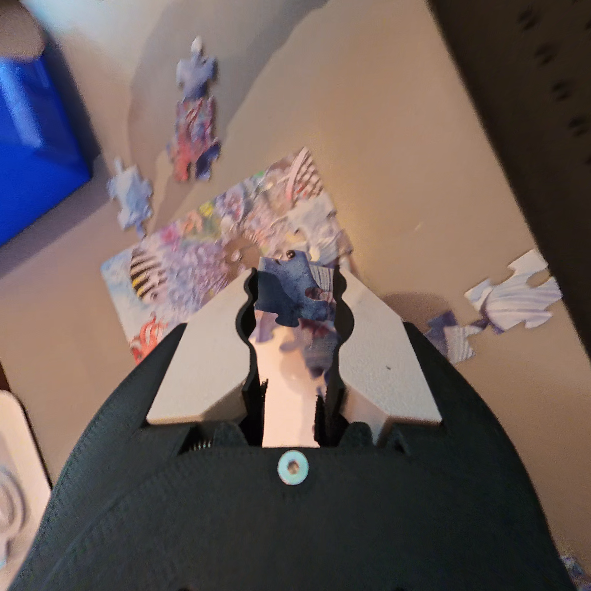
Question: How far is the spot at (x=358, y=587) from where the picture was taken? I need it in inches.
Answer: Roughly 1.4 in.

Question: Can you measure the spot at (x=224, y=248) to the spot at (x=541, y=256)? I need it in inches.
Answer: Roughly 8.6 in.

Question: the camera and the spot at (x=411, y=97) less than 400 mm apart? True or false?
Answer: True.

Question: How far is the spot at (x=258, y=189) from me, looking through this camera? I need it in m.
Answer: Roughly 0.195 m.

